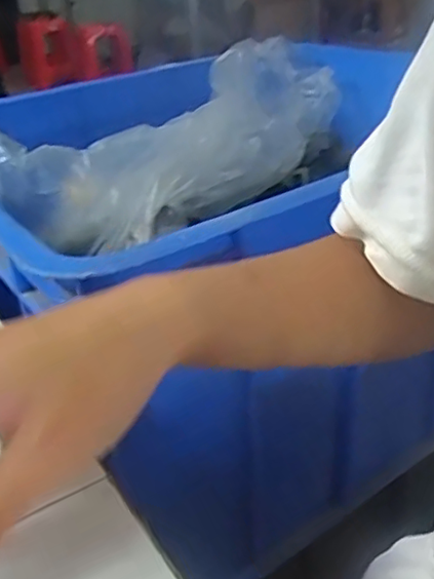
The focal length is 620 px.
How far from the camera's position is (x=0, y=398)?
193 millimetres

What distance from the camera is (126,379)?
0.209 meters

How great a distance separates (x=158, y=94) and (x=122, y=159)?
1.031 feet

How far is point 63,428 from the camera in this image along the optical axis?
0.639 ft

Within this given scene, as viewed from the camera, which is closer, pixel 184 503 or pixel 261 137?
pixel 184 503

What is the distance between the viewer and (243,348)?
0.870 feet

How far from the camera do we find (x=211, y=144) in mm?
655

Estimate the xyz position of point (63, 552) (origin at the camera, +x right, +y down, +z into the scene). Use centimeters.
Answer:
(-5.5, 9.3, 22.1)

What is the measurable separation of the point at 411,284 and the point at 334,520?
37.7cm

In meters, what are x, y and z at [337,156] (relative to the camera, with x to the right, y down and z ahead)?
(0.157, -0.174, 0.816)

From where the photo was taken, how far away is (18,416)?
193 mm

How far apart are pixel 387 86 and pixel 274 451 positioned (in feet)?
1.836

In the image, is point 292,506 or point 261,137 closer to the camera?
point 292,506

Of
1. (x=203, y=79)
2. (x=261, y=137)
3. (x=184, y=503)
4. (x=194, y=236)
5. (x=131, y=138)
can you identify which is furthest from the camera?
(x=203, y=79)

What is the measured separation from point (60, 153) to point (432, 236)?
1.321 feet

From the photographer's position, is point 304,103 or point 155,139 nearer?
point 155,139

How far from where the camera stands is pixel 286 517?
540mm

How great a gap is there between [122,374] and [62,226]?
0.431 m

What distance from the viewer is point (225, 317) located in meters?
0.250

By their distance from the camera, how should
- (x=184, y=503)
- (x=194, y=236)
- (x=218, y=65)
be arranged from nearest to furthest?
(x=194, y=236), (x=184, y=503), (x=218, y=65)

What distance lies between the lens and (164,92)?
88.2cm

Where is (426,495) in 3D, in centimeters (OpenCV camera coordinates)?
(22.7, 22.3, 66.8)
